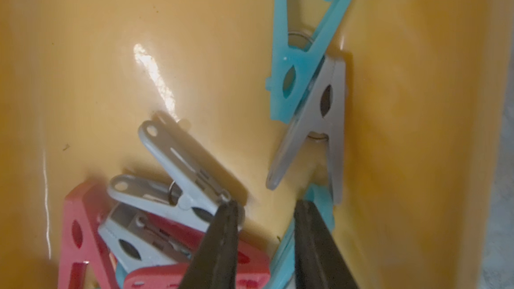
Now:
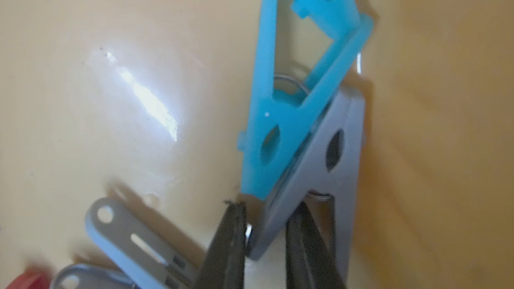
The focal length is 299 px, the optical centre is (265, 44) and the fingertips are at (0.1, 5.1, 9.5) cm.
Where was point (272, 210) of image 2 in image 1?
[286, 143]
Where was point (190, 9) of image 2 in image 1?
out of view
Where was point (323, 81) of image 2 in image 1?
[322, 33]
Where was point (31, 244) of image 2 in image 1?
[90, 159]
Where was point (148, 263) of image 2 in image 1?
[183, 168]
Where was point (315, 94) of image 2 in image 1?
[317, 42]
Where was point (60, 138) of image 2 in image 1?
[120, 76]
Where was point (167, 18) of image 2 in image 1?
out of view
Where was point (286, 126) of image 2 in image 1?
[299, 66]
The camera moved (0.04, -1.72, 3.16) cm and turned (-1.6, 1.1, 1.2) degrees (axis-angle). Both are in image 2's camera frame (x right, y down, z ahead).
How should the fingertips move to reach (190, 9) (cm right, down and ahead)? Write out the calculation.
Same point in image 1: out of view, so can't triangulate
Depth by eye ≈ 8.6 cm
Right of the camera = (x − centre x) × depth ÷ focal length = (190 − 265) × 8.6 ÷ 299 = -2.2 cm
Down from the camera = (y − centre y) × depth ÷ focal length = (9 − 44) × 8.6 ÷ 299 = -1.0 cm
Offset = (right, down, depth) − fingertips = (-2.2, -1.0, 8.6) − (0.1, 5.1, 9.5) = (-2.3, -6.1, -0.9) cm
Would the fingertips close on that exact spot? no
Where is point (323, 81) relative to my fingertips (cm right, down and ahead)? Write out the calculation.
Same point in image 1: (322, 33)
Lens distortion: small
Without the rotation = (322, 33) rotated by (1.6, -1.1, -1.2) degrees = (316, 24)
Shift in y = 24 − 81 = -57 px
Pixels from centre = 24 − 44 = -20 px
Depth = (focal length × move down − pixels from centre × move ahead) ÷ shift = (299 × (-1.72) − (-20) × 3.16) ÷ (-57) = (-514.28 − (-63.2)) ÷ (-57) = -451.08 ÷ (-57) = 7.9 cm
Right of the camera = (x − centre x) × depth ÷ focal length = (323 − 265) × 7.9 ÷ 299 = 1.5 cm
Down from the camera = (y − centre y) × depth ÷ focal length = (81 − 44) × 7.9 ÷ 299 = 1.0 cm
Offset = (right, down, depth) − fingertips = (1.5, 1.0, 7.9) − (0.1, 5.1, 9.5) = (1.4, -4.1, -1.6) cm
Would the fingertips close on that exact spot? no
